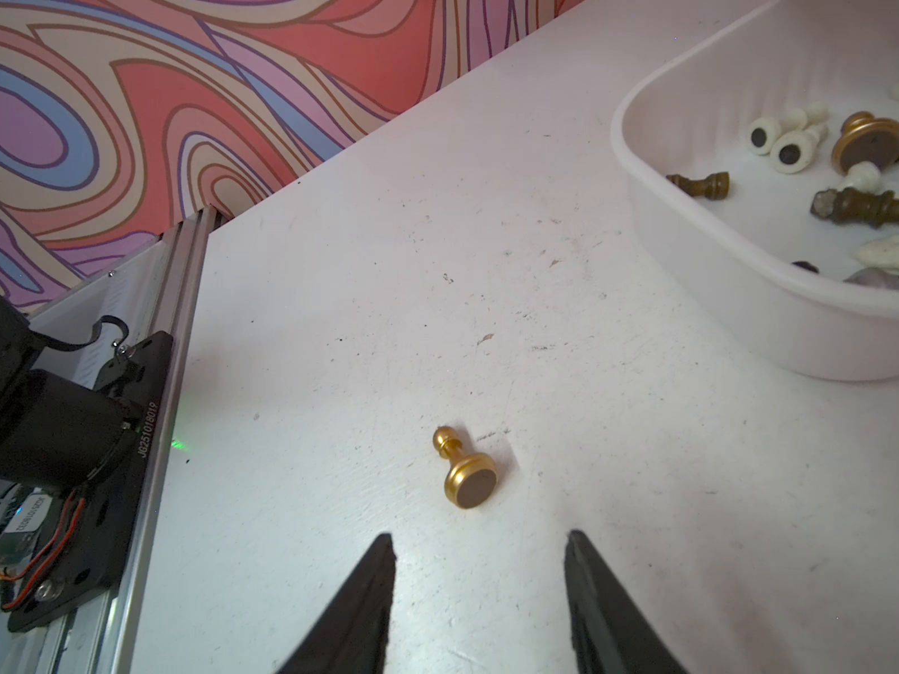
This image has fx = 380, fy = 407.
Operator: Determine the lateral and vertical displacement of the end effector required to align it with the white pawn near column 768, row 127 in the gripper frame. In millimeters, please.
Robot: 169 millimetres right and 91 millimetres up
Operator: Determine if the end effector, advanced 34 millimetres along its pointing direction, would still be short of the toppled gold pawn near column 472, row 476. Reply YES or NO.
Robot: YES
Operator: Advance the TCP 140 millimetres along its approach direction: would it remain short of the white pawn near column 768, row 127? Reply YES or NO.
Robot: YES
Operator: To get my fingers lined up with the toppled gold pawn near column 472, row 476, which way and how far do I move sideways, in millimeters?
Robot: 5 millimetres left
